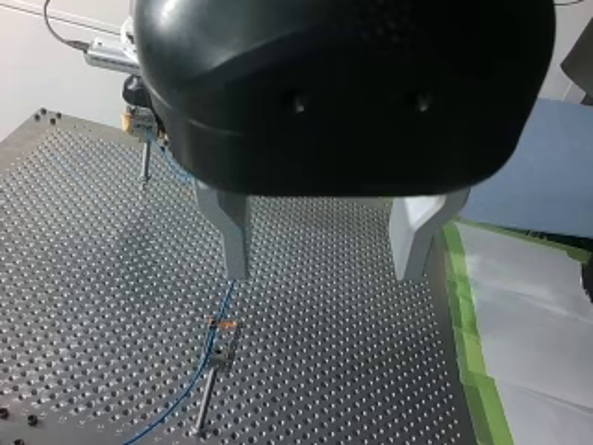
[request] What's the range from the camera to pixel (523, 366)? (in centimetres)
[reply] Roughly 83.6 centimetres from the viewpoint.
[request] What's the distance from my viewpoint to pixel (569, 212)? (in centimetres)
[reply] Its depth is about 122.9 centimetres.
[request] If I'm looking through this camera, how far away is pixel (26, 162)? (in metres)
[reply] It's 0.945 metres away.
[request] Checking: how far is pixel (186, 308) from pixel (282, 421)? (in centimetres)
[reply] 20.7 centimetres
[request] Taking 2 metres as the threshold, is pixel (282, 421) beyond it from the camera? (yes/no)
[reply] No
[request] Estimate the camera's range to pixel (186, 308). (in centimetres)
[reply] About 75.4 centimetres from the camera.
